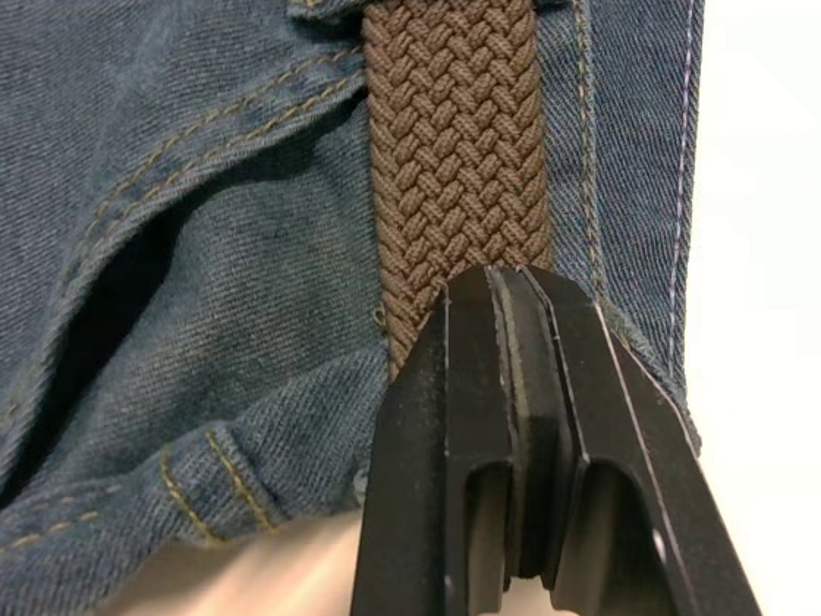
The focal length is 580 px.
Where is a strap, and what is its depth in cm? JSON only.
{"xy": [455, 140], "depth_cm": 9.7}
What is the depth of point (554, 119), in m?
0.103
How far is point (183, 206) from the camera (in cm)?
9.3
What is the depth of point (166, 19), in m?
0.101
